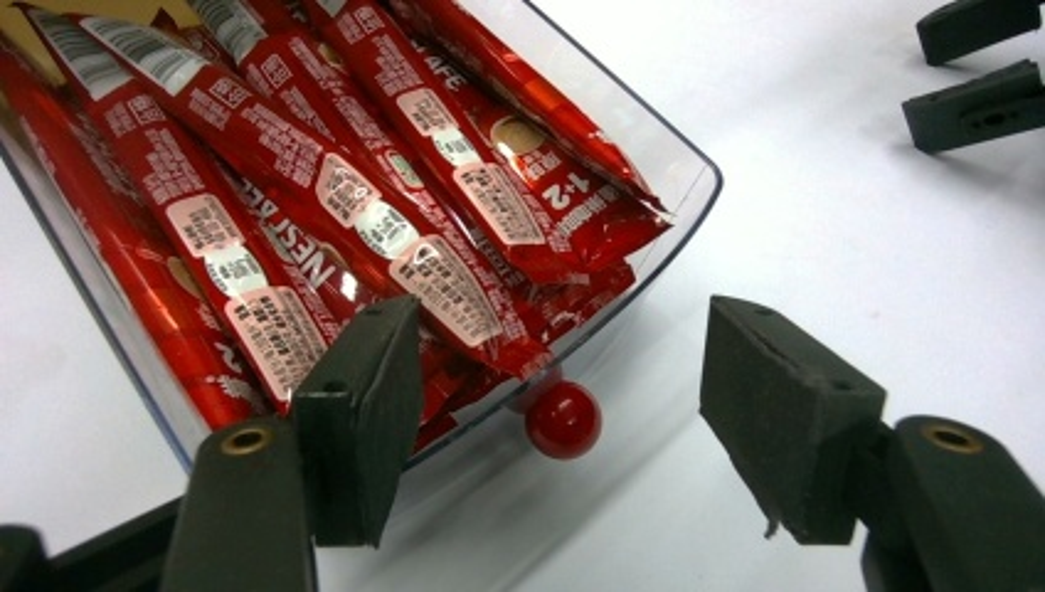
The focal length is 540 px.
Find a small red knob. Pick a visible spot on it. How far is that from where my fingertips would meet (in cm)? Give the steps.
Where the fingertips would meet: pixel (571, 326), depth ≈ 11.2 cm
Small red knob: pixel (563, 418), depth ≈ 11.5 cm
Ahead = object depth − fingertip depth = 11.5 − 11.2 = 0.3 cm
Right of the fingertips ≈ -0.1 cm
Down from the fingertips ≈ 2.0 cm
Total distance = √(ahead² + right² + down²) = √(0.3² + (-0.1)² + 2.0²) = 2.0 cm
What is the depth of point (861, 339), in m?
0.167
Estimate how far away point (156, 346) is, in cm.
9.7
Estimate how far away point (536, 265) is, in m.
0.117
